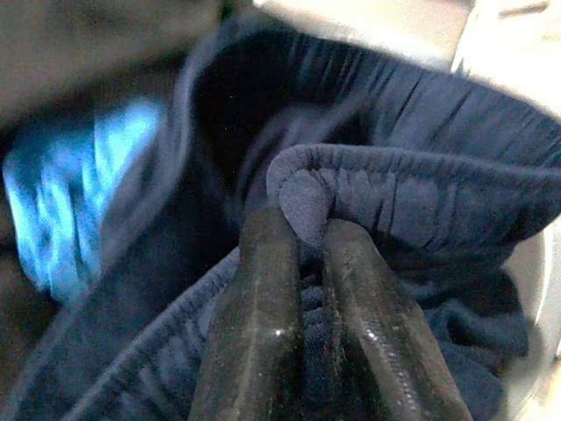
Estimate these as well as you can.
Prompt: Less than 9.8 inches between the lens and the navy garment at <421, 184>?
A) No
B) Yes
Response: B) Yes

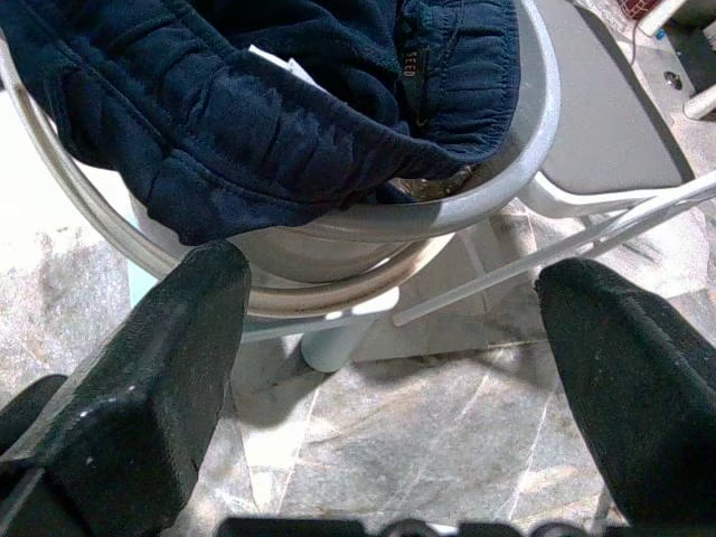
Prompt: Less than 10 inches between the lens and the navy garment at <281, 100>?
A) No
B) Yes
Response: B) Yes

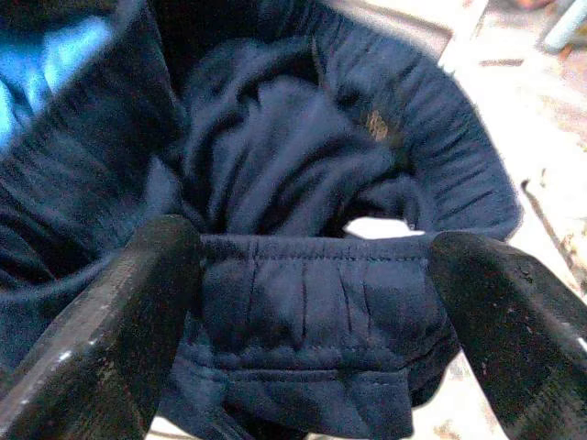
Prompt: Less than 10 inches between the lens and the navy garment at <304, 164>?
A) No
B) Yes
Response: B) Yes

